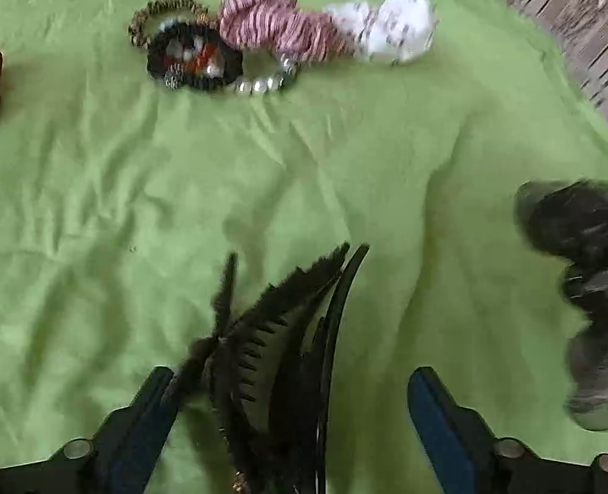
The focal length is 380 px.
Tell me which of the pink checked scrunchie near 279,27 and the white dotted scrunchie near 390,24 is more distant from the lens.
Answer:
The white dotted scrunchie.
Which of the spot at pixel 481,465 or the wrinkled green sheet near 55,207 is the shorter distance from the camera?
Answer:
The spot at pixel 481,465.
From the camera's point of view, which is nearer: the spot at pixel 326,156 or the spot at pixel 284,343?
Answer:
The spot at pixel 284,343.
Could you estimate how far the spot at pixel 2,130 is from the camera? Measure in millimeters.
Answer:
136 millimetres.
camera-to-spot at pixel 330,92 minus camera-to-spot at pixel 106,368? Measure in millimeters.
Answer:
110 millimetres.
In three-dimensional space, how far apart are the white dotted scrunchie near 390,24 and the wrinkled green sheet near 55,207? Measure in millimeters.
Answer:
224 millimetres.
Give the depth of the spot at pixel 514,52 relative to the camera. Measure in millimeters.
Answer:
354 millimetres.
